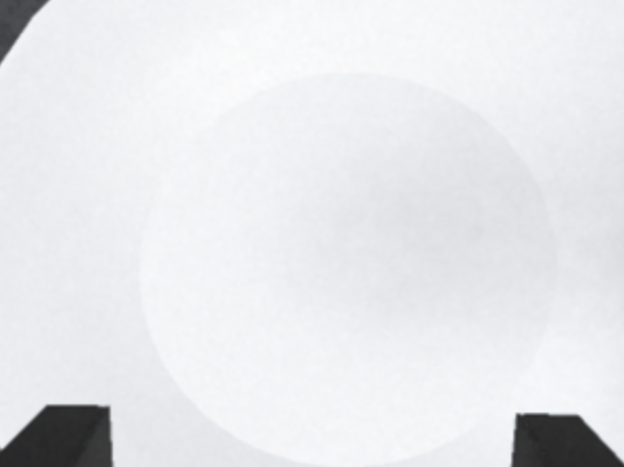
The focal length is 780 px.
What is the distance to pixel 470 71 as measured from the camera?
18.4 centimetres

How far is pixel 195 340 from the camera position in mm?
206

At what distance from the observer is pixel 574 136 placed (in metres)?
0.185

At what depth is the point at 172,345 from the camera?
206 mm

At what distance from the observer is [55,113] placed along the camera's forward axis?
0.178 meters

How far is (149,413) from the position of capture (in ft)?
0.681

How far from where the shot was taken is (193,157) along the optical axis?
193 mm

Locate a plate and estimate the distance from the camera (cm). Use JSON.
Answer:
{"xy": [351, 238], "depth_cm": 19.8}

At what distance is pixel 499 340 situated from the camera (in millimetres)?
205
